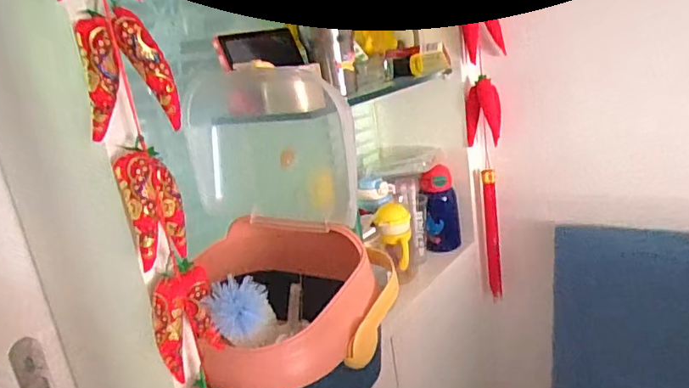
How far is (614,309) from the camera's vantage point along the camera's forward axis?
1104 millimetres

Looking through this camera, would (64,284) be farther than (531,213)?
No

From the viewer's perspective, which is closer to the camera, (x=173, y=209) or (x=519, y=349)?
(x=173, y=209)

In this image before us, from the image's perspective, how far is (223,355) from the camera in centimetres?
59.9

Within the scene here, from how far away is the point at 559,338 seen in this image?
1.152 metres

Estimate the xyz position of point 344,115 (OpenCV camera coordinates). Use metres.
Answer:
(0.000, -0.097, 0.652)

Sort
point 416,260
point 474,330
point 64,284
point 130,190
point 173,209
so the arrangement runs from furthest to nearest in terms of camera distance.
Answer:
point 474,330, point 416,260, point 64,284, point 173,209, point 130,190

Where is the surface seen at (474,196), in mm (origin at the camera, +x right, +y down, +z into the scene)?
(298, 6, 1202)

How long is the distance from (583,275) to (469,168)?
33.7cm

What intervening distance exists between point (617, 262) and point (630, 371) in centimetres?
22.8

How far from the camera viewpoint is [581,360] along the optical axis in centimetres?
112.9

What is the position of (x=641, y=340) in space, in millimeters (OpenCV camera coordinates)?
(618, 304, 1080)

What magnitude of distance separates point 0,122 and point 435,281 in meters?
0.806

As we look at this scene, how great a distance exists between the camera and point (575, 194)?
1275mm

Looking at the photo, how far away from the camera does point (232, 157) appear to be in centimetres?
83.5

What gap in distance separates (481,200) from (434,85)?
28.2 cm

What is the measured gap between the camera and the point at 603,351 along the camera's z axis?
3.651 ft

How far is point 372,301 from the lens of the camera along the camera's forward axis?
69.2cm

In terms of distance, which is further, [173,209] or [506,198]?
[506,198]

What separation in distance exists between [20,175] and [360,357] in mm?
463

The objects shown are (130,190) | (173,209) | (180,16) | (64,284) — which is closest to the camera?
(130,190)

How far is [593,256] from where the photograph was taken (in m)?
1.118

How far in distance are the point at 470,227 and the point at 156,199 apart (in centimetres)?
85.7
